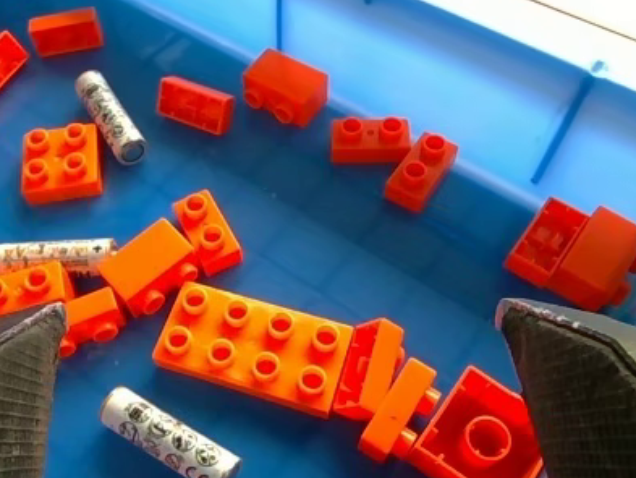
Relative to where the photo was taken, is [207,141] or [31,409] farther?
[207,141]

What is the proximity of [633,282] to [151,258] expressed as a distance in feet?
0.505

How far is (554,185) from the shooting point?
232 millimetres

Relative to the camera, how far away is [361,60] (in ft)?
0.783

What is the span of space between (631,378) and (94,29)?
0.266m

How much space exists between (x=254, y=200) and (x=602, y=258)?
0.382 feet

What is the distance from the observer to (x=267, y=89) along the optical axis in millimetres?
251

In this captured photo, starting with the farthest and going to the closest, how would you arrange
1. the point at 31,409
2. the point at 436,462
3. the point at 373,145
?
the point at 373,145 → the point at 436,462 → the point at 31,409

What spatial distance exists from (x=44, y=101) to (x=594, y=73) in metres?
0.209

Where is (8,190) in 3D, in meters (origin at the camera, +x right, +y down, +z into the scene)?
(-0.123, -0.020, 0.243)

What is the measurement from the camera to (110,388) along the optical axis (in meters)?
0.198

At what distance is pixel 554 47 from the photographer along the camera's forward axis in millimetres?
199

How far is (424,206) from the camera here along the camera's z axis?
238 millimetres

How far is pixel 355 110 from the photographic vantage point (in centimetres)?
25.7

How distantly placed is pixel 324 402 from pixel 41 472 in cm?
11.5

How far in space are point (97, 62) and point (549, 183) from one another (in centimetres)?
19.1

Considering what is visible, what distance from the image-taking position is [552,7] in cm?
28.7

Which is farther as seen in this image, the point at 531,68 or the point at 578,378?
the point at 531,68

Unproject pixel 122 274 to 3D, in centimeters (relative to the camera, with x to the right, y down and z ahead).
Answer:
(-6.6, 1.2, 20.9)

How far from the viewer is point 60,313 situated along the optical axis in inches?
3.77

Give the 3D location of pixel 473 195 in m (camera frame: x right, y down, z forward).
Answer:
(0.055, -0.015, 0.241)

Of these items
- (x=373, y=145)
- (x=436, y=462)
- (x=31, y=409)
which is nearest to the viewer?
(x=31, y=409)

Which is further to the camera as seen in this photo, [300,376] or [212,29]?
[212,29]
